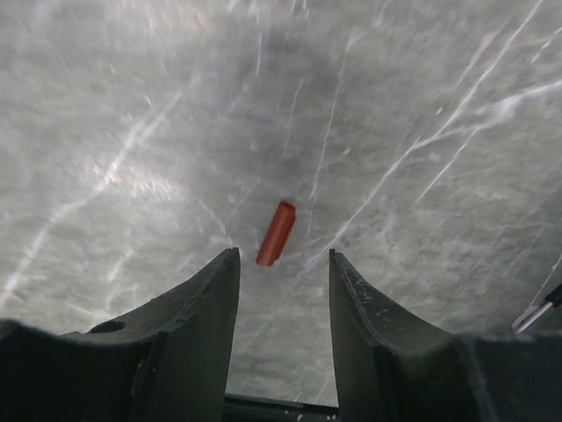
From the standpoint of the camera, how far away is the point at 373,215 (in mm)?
249

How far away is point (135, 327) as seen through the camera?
0.258ft

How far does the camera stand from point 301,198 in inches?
9.37

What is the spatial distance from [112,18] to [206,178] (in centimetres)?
9.2

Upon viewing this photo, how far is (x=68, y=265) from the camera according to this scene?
0.235 metres

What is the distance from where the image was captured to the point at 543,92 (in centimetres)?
23.2

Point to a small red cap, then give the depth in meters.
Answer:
(276, 233), 0.236 meters

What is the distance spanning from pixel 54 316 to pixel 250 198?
0.482 feet

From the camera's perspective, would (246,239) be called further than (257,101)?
Yes

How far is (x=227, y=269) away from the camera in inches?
5.03

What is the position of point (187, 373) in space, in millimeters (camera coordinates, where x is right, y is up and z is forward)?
(-20, -34, 81)

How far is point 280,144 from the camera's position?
0.224m

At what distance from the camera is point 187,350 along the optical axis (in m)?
0.080

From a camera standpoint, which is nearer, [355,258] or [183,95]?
[183,95]

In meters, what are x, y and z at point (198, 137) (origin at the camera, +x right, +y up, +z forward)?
(-0.046, 0.041, 0.216)

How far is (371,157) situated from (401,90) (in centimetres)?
4.3

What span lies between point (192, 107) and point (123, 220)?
0.258 feet

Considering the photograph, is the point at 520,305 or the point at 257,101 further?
the point at 520,305
